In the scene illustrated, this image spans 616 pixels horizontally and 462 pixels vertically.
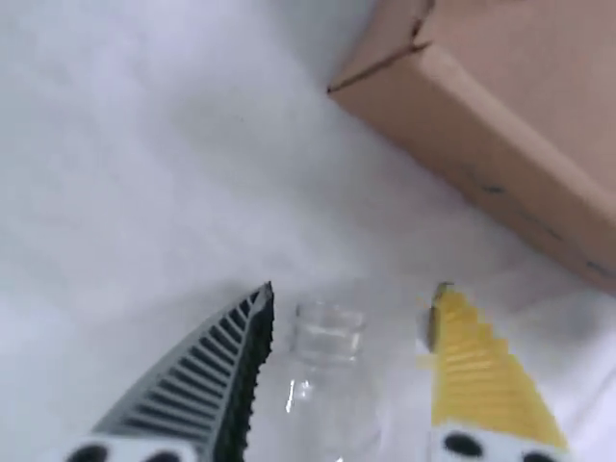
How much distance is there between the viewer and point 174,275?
12.5 centimetres

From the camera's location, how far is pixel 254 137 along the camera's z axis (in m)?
0.126

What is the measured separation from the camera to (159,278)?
12.4cm

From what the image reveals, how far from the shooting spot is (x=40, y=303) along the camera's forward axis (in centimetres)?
11.8

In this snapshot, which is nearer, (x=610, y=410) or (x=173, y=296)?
(x=173, y=296)

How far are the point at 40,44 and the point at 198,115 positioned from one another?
1.67 inches

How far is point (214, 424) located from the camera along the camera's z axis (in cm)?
8.2

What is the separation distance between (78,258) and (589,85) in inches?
6.66

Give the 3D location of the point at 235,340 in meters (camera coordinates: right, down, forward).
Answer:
(-0.018, 0.027, 0.106)

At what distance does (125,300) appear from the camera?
12.3cm

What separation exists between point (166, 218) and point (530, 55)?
0.125m

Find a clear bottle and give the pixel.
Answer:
(329, 339)

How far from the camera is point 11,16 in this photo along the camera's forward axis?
109 millimetres

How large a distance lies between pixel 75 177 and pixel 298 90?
0.066m

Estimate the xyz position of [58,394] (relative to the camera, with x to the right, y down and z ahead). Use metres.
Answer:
(-0.070, 0.045, 0.121)

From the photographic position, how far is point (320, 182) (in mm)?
131
